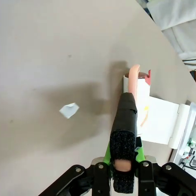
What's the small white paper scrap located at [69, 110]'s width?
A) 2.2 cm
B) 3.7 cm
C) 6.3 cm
A) 2.2 cm
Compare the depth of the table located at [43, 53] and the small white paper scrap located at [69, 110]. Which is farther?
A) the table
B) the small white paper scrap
B) the small white paper scrap
